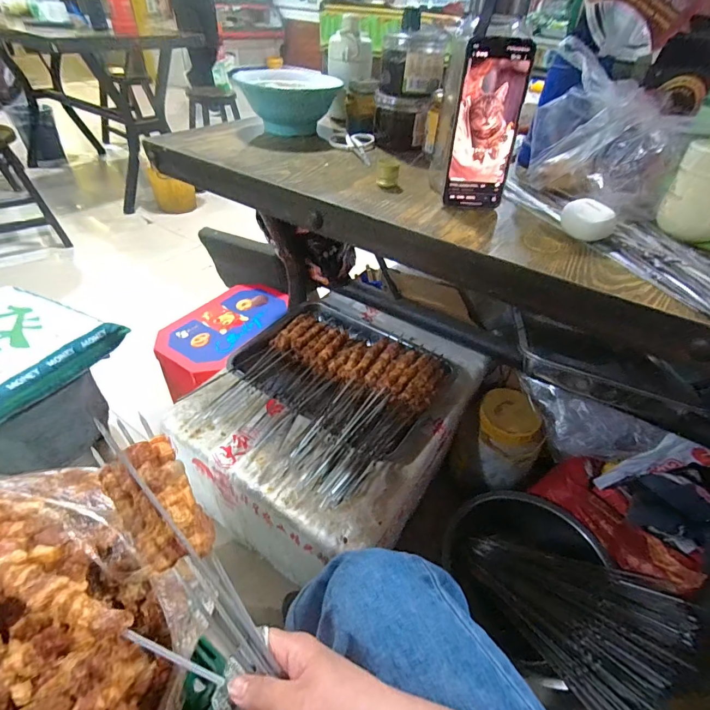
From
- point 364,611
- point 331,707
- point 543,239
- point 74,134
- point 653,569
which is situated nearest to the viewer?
point 331,707

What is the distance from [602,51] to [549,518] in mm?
797

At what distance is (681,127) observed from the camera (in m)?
0.454

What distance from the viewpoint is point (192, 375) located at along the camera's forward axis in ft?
2.902

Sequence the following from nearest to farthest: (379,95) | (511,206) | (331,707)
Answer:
(331,707), (511,206), (379,95)

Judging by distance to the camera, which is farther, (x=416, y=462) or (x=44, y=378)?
(x=44, y=378)

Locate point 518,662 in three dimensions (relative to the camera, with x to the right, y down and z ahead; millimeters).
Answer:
(285, 534, 699)

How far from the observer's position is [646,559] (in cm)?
75.0

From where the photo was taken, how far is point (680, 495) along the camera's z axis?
0.744 metres

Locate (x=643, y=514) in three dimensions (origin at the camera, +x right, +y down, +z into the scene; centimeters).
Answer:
(57.0, 31.5, 79.5)

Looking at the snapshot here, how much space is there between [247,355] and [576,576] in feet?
2.451

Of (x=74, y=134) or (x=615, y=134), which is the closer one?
(x=615, y=134)

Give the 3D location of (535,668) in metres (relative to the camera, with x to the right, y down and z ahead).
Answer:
(0.304, 0.529, 0.679)

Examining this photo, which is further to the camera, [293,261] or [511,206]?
[293,261]

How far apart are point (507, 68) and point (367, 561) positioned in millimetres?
519

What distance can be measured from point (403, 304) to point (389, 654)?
67.6cm

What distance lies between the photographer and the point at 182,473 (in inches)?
14.14

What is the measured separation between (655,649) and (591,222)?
0.673 m

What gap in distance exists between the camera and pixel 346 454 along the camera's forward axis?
618mm

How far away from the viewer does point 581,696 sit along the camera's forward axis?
1.986ft

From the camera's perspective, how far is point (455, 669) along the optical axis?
13.09 inches

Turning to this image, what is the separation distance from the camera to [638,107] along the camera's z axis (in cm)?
45.6

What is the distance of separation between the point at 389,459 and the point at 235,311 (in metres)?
0.610
